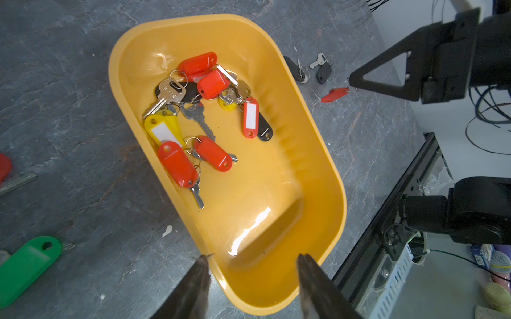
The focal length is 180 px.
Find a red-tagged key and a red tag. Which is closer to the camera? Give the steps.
Red-tagged key: at (174, 160), depth ≈ 17.9 cm
Red tag: at (251, 106), depth ≈ 23.0 cm
Compare the depths: 17.9 < 23.0
Closer to the camera: red-tagged key
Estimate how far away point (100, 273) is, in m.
0.15
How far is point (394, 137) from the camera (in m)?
0.42
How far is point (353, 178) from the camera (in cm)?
32.7
